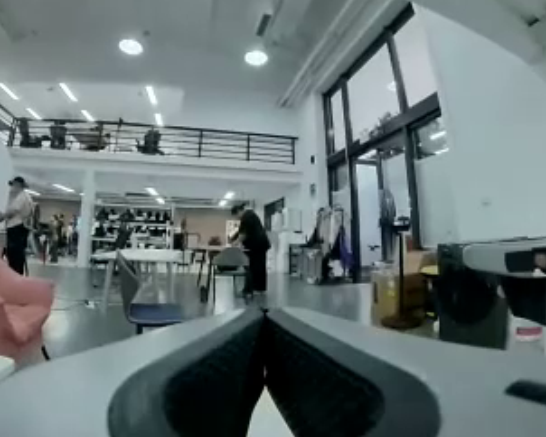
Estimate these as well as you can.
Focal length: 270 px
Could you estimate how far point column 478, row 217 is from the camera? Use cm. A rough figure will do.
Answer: roughly 245 cm
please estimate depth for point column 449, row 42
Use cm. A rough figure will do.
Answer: roughly 246 cm
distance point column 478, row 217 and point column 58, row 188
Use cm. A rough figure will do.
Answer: roughly 893 cm
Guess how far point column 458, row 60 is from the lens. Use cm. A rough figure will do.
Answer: roughly 241 cm
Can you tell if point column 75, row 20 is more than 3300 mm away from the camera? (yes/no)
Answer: yes
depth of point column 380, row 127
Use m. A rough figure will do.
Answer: roughly 4.20 m
